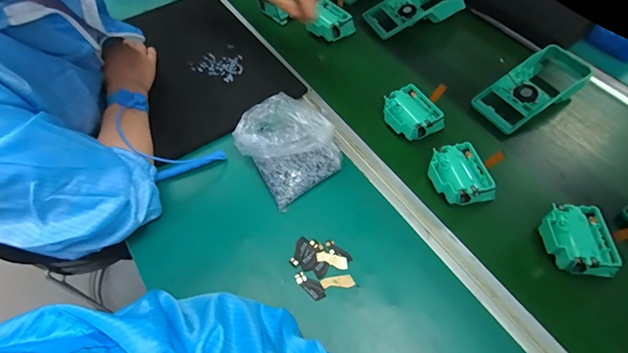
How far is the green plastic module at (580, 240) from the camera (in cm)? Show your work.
Edges: (541, 240), (614, 240)
Real size: about 8.4 cm
Size in the image = 614 - 541 = 73 px
Focal length: about 360 px
Depth = focal length * real size / size in the image = 360 * 8.4 / 73 = 41.4 cm
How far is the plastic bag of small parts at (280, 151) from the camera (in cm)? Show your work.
Edges: (261, 102), (318, 184)
Real size: about 13.4 cm
Size in the image = sqrt((318 - 261)^2 + (184 - 102)^2) = 100 px
Depth = focal length * real size / size in the image = 360 * 13.4 / 100 = 48.2 cm
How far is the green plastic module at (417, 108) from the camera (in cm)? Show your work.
Edges: (391, 92), (433, 133)
Real size: about 8.7 cm
Size in the image = sqrt((433 - 391)^2 + (133 - 92)^2) = 59 px
Depth = focal length * real size / size in the image = 360 * 8.7 / 59 = 53.1 cm
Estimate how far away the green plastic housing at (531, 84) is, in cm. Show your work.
Edges: (490, 122), (578, 57)
Real size: about 17.1 cm
Size in the image = sqrt((578 - 490)^2 + (122 - 57)^2) = 109 px
Depth = focal length * real size / size in the image = 360 * 17.1 / 109 = 56.5 cm
